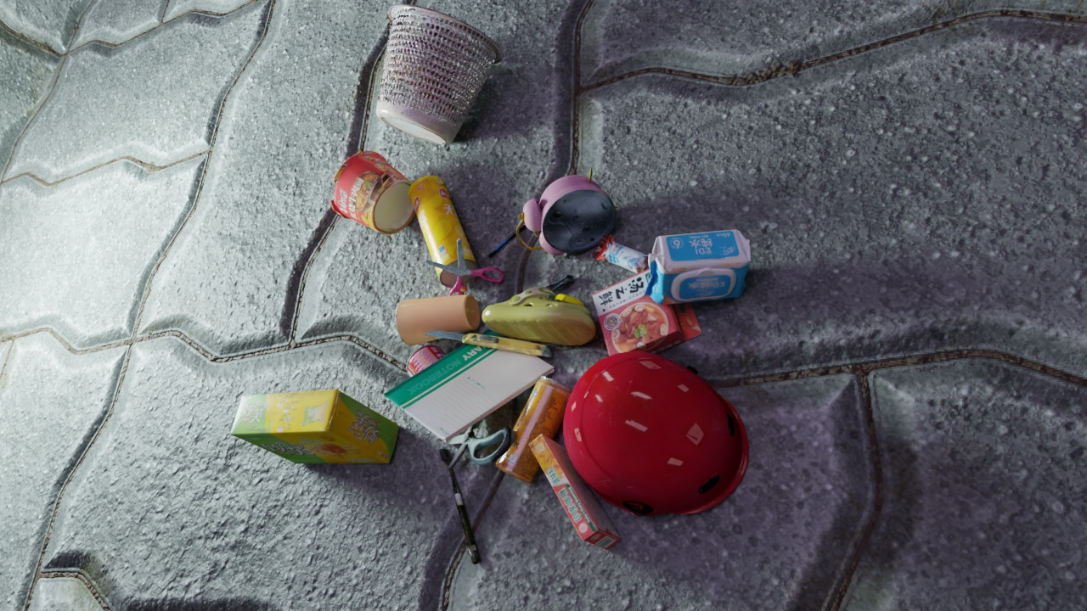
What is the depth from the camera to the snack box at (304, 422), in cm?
124.1
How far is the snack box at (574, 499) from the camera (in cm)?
103.1
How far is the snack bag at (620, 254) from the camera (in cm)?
117.6
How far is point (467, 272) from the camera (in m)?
1.260
